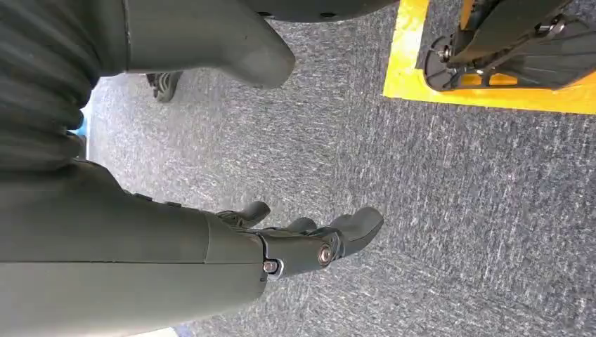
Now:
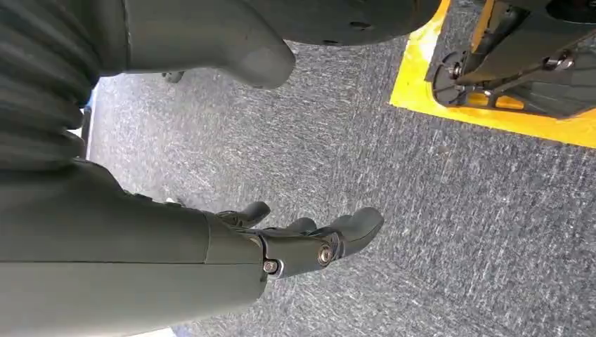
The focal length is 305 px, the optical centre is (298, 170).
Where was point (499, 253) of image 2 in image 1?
[511, 231]
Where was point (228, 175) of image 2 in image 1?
[229, 187]
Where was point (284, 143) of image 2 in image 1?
[282, 147]
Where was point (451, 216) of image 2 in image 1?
[458, 200]
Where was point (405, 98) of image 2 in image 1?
[398, 88]
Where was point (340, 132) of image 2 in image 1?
[337, 130]
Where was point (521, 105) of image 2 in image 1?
[515, 80]
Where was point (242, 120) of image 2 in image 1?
[238, 130]
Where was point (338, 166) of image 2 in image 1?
[338, 164]
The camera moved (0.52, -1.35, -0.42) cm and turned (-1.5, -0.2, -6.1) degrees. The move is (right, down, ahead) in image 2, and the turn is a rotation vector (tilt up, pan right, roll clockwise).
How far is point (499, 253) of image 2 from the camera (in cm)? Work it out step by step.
Match in image 1: (511, 231)
Lens distortion: small
Corrected for the turn = (511, 231) rotated by (1.5, 0.2, 6.1) degrees = (504, 245)
Disparity in y = 245 - 253 = -8 px, too small to triangulate
Depth ≈ 50.5 cm
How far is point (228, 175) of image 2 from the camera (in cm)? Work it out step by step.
Match in image 1: (229, 187)
Lens distortion: small
Corrected for the turn = (229, 187) rotated by (1.5, 0.2, 6.1) degrees = (229, 172)
Disparity in y = 172 - 175 = -3 px, too small to triangulate
Depth ≈ 104.3 cm
